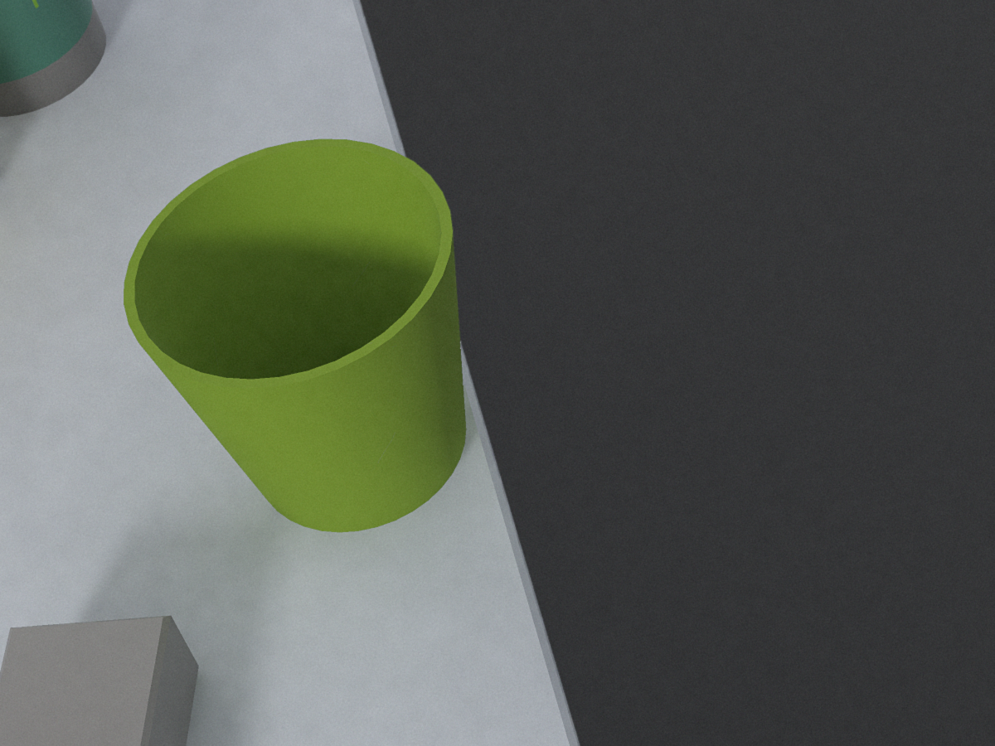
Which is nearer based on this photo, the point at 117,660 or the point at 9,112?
the point at 117,660

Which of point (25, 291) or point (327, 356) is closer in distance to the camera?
point (327, 356)

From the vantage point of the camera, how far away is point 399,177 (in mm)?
602

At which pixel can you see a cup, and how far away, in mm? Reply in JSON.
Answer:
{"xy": [305, 301], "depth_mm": 642}

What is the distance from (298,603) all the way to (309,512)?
25mm

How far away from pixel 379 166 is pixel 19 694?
6.65 inches

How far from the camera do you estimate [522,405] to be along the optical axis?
154.4 centimetres

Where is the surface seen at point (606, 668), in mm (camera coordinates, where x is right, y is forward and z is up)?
(68, 1389, -184)

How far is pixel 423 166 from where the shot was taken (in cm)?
172.4

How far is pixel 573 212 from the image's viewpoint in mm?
1657

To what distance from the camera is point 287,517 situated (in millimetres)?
628

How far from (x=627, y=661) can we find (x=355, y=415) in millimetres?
843

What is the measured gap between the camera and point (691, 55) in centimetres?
174.4

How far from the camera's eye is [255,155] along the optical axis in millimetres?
612

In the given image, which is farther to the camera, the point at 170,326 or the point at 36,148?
the point at 36,148

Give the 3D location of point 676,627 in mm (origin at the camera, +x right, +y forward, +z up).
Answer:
(112, 1399, -160)

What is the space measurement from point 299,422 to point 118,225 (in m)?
0.18

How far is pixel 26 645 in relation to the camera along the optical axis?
0.58 m
